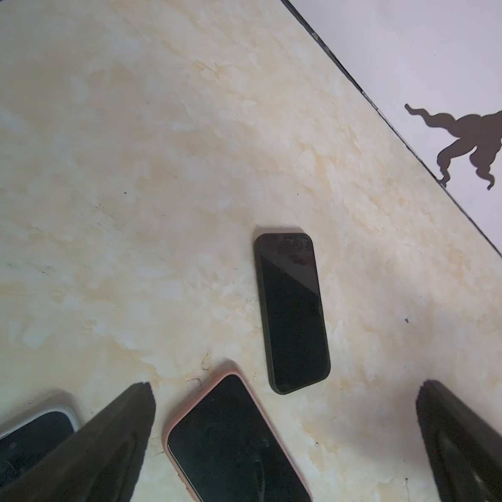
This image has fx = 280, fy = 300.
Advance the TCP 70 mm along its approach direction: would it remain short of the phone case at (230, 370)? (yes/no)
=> Yes.
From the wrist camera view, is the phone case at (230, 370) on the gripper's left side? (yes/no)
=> Yes.
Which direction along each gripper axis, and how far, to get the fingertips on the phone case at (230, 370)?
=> Left: 47 mm / down: 128 mm / forward: 119 mm.
